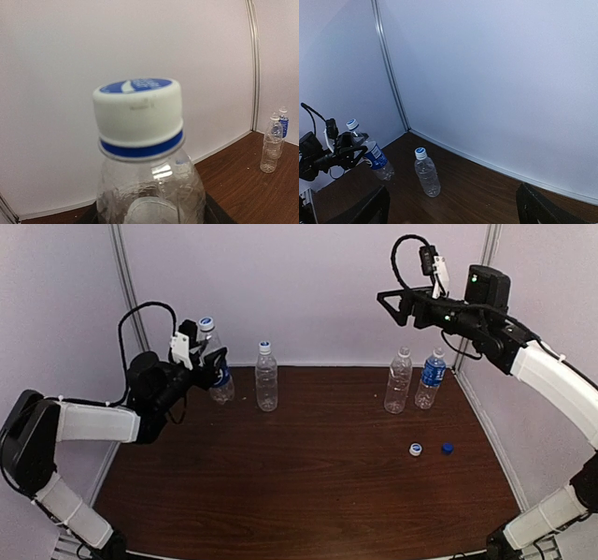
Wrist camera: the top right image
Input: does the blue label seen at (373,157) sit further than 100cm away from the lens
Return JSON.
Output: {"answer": false}
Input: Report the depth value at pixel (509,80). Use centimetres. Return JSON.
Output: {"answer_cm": 43}
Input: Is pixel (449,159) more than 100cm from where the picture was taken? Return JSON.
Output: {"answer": false}
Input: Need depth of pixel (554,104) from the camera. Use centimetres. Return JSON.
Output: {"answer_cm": 36}
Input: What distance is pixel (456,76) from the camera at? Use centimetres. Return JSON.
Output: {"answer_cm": 55}
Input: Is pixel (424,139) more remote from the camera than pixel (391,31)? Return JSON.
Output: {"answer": true}
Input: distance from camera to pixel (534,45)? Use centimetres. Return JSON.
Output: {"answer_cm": 33}
